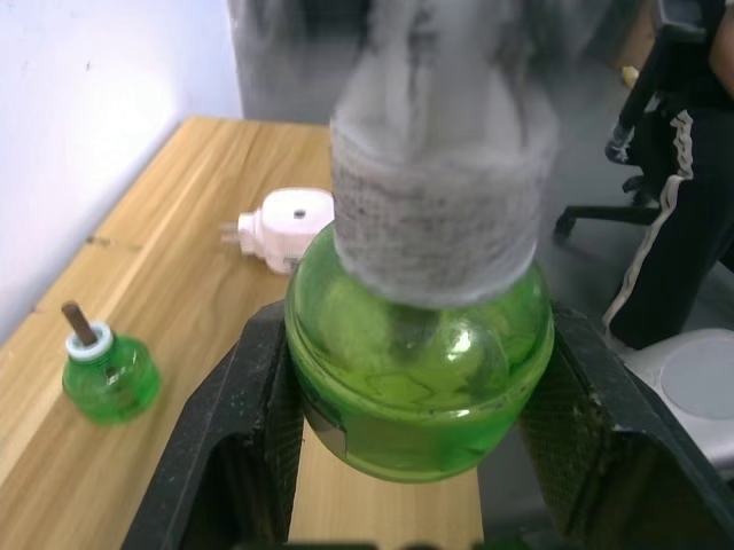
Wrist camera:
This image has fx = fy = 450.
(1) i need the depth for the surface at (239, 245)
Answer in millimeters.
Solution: 356
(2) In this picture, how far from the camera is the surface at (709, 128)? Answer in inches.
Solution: 32.9
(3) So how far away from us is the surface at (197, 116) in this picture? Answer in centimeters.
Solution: 52.4
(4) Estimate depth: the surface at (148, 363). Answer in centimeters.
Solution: 25.4
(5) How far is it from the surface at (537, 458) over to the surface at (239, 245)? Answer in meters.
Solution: 0.312
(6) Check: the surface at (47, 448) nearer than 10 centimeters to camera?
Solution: no
